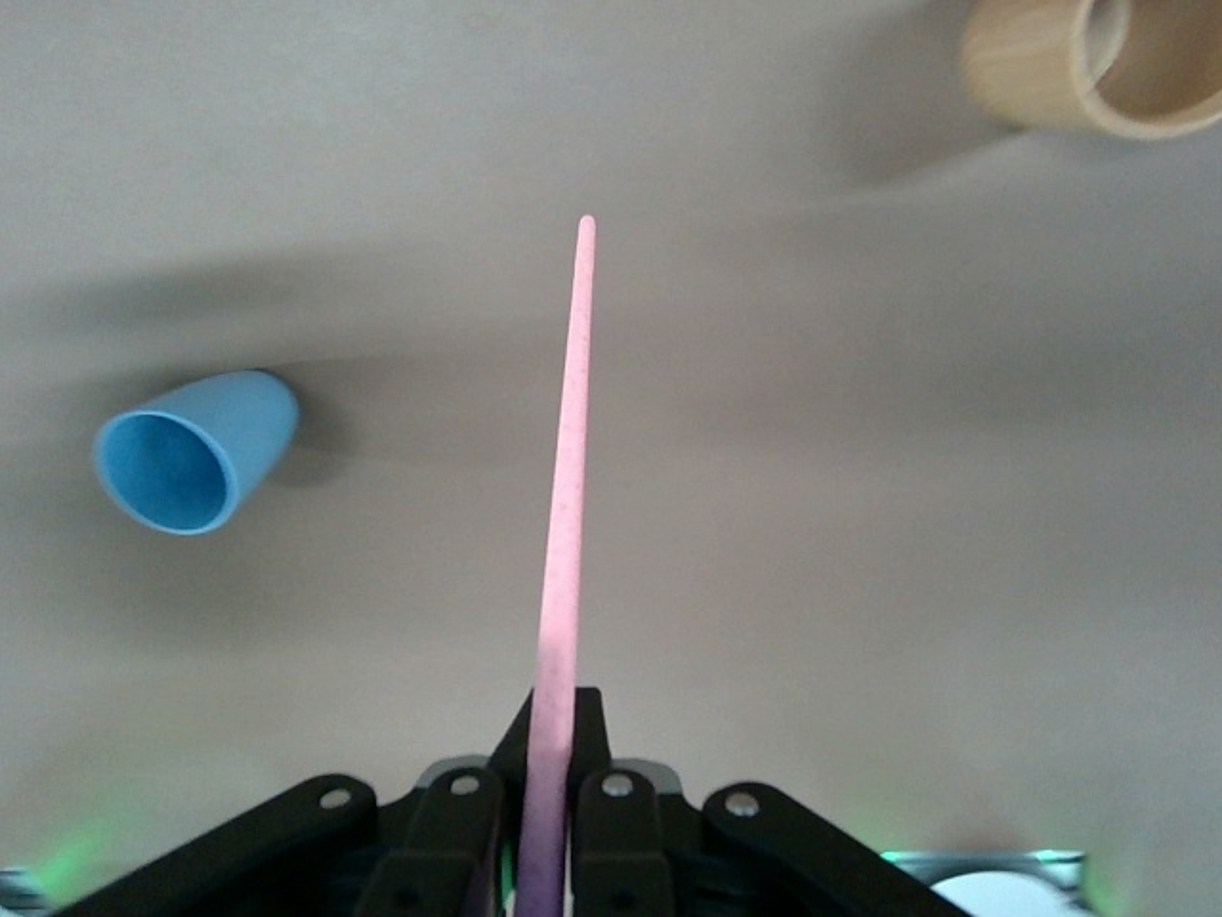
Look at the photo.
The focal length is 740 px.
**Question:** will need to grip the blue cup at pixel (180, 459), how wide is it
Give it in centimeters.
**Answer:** Approx. 7.6 centimeters

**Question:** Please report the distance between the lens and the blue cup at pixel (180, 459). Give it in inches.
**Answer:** Approx. 18.3 inches

